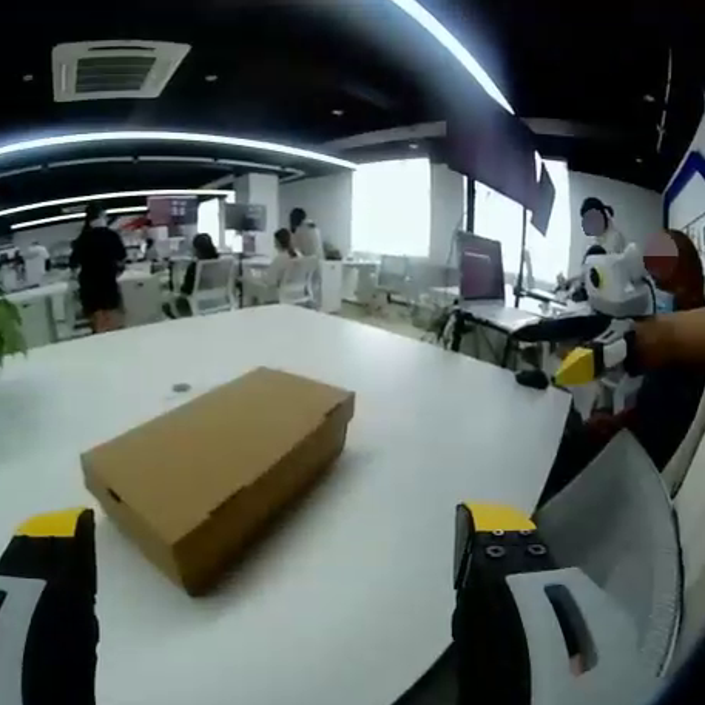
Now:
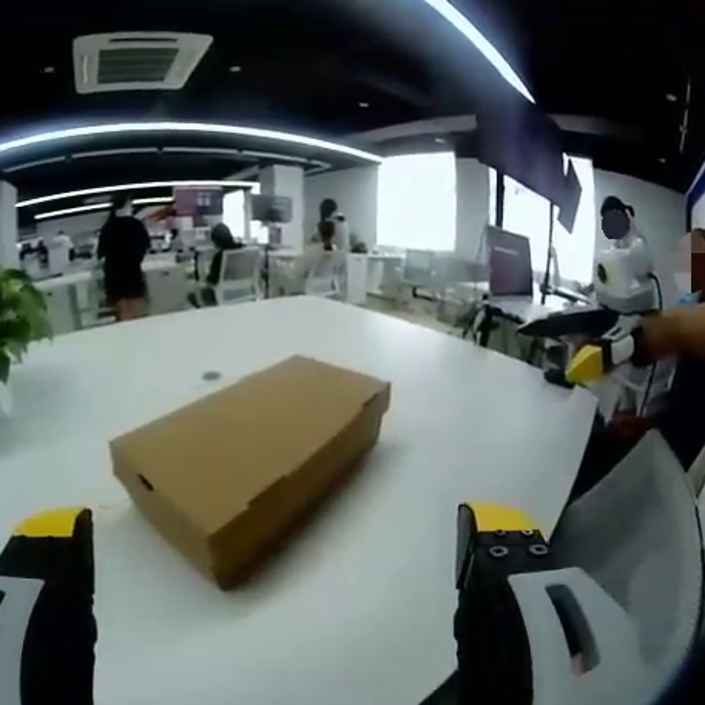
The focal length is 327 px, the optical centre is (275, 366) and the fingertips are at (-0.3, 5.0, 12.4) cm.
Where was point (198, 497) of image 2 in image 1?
[163, 508]
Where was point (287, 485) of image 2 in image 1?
[247, 495]
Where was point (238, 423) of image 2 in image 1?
[203, 435]
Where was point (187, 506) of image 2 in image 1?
[152, 517]
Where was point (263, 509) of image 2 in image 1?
[224, 519]
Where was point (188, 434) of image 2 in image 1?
[155, 446]
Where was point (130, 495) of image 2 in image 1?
[101, 507]
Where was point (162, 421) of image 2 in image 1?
[132, 434]
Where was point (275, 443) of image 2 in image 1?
[237, 454]
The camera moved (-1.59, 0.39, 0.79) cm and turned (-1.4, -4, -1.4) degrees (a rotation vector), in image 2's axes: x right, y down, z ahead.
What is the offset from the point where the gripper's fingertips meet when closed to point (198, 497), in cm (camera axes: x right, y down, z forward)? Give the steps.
In image 1: (163, 508)
Lens distortion: too large to triangulate
Depth ≈ 22.4 cm
Right of the camera ≈ -5.8 cm
Down from the camera ≈ 9.7 cm
Offset = (right, down, depth) - fingertips = (-5.8, 9.7, 22.4) - (-0.3, 5.0, 12.4) = (-5.5, 4.7, 10.0) cm
Between the fingers? no
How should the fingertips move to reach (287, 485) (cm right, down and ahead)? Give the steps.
In image 1: (247, 495)
Lens distortion: too large to triangulate
Depth ≈ 25.5 cm
Right of the camera ≈ 1.0 cm
Down from the camera ≈ 9.7 cm
Offset = (right, down, depth) - fingertips = (1.0, 9.7, 25.5) - (-0.3, 5.0, 12.4) = (1.3, 4.7, 13.1) cm
Between the fingers? no
